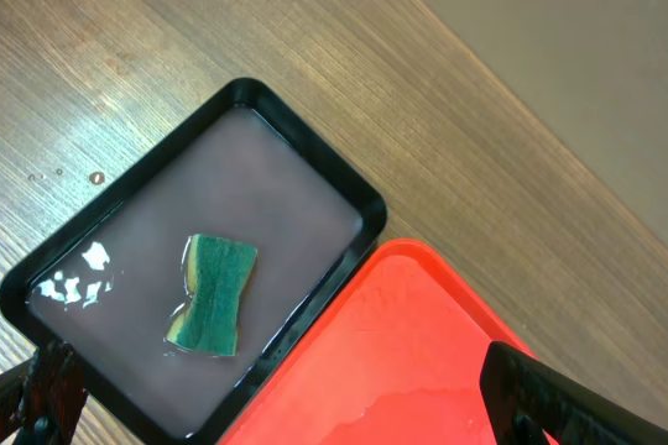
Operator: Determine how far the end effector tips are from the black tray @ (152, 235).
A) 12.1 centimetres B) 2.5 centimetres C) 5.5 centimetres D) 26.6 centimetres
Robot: D
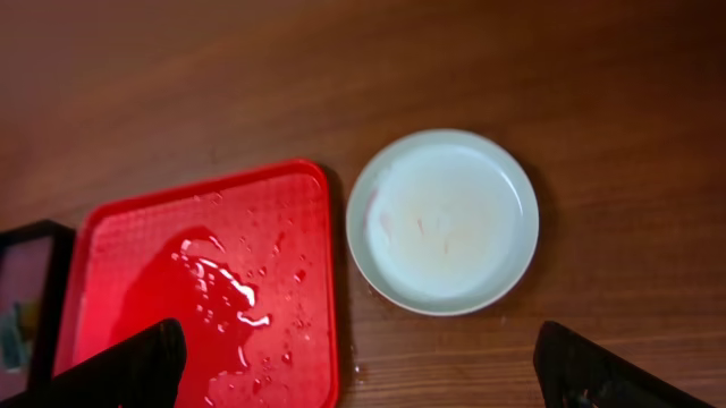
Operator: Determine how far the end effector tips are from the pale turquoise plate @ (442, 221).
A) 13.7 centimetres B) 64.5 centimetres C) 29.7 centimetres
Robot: C
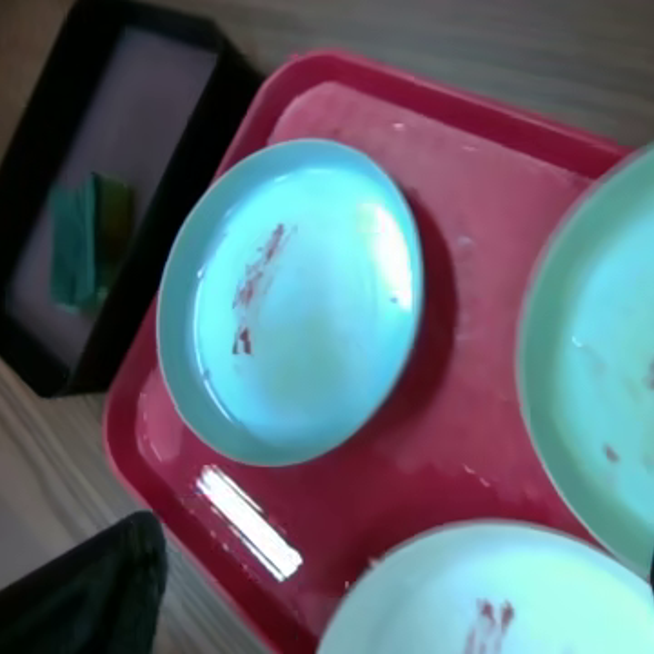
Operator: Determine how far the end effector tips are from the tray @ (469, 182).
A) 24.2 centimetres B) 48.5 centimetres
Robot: A
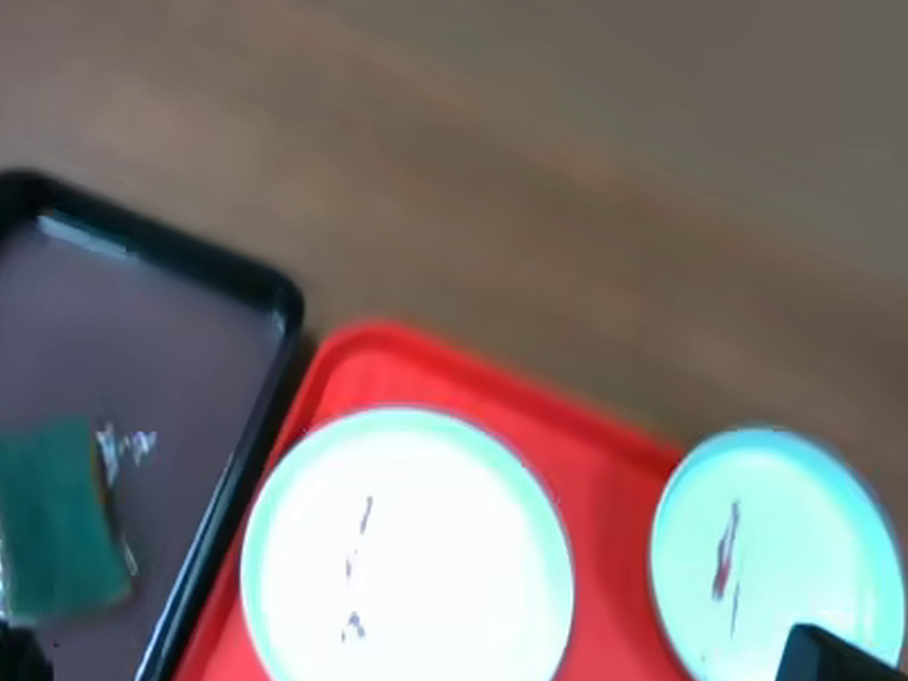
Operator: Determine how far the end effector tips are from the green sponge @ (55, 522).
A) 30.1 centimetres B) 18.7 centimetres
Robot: A
